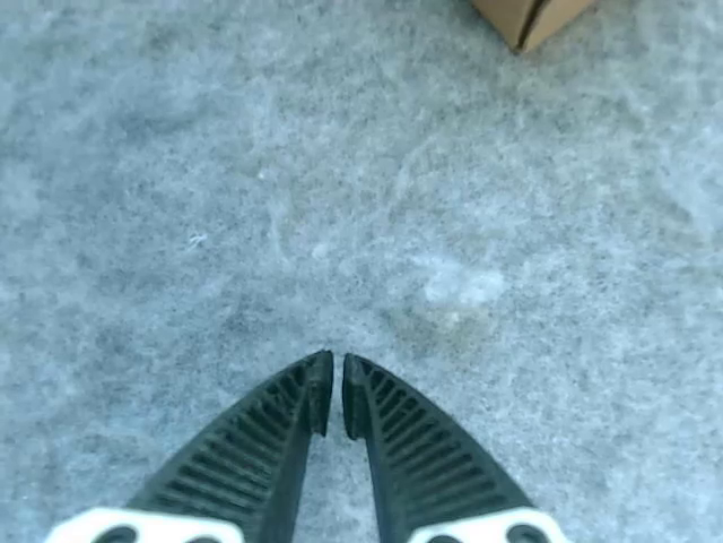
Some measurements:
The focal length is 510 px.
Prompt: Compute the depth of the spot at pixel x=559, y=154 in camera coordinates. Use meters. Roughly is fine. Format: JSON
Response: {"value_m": 0.14}

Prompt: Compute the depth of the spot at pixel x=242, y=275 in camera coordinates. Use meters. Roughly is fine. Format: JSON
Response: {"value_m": 0.14}

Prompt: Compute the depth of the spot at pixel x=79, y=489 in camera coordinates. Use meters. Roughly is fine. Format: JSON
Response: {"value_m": 0.14}

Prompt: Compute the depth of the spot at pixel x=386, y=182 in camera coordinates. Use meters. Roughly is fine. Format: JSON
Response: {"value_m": 0.14}

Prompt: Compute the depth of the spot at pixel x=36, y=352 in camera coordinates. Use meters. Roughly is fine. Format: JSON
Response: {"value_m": 0.14}

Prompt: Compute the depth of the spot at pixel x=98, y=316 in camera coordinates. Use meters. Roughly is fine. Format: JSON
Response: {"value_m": 0.14}

